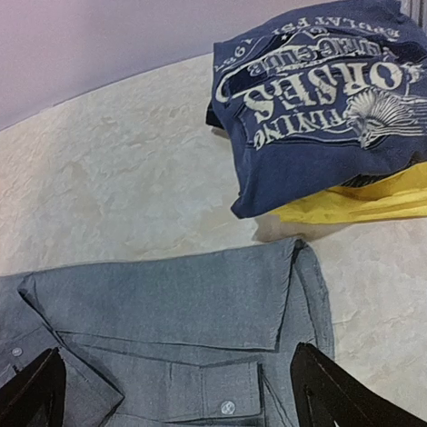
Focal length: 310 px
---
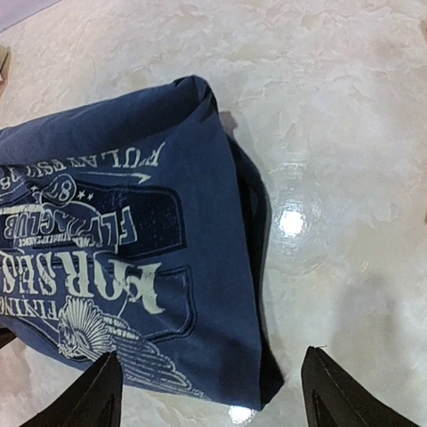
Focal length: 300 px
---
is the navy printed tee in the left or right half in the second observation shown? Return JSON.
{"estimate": "left"}
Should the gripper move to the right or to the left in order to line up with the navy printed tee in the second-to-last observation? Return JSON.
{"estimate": "right"}
